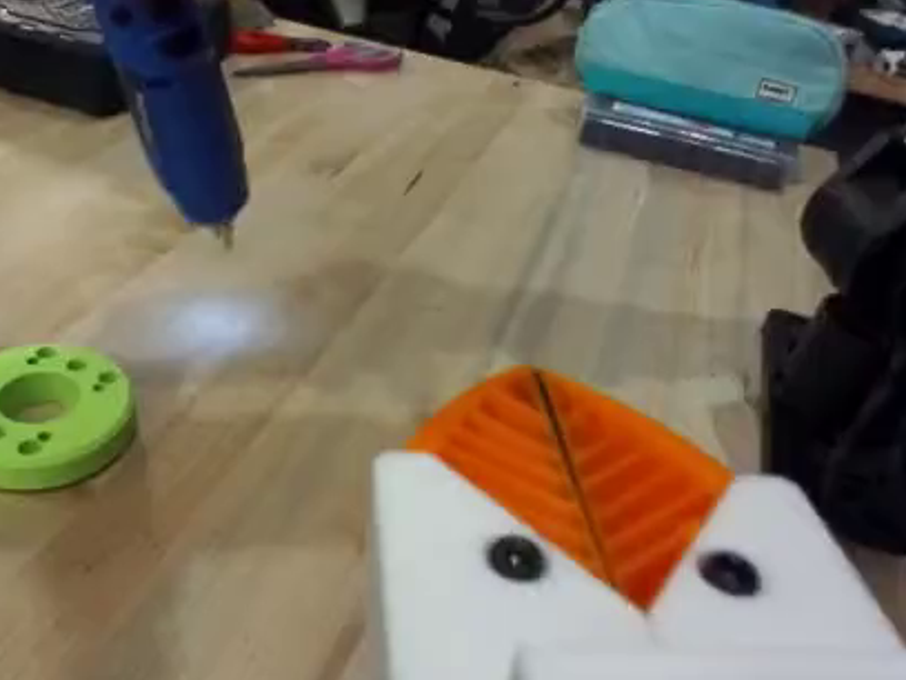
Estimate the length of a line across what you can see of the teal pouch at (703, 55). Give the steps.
Actual size ~ 23.4 cm
Edge pixels: (581, 26), (845, 90)
Apparent size = sqrt((845 - 581)**2 + (90 - 26)**2) = 272 px
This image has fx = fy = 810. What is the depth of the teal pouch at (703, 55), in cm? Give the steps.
Distance from the camera = focal length * actual size / apparent size = 810 * 23.4 / 272 = 69.7 cm
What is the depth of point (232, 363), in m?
0.456
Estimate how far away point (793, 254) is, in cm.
64.5
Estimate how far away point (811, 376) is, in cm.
43.1
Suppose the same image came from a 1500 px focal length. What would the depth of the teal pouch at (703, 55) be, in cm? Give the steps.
Distance from the camera = focal length * actual size / apparent size = 1500 * 23.4 / 272 = 129.0 cm
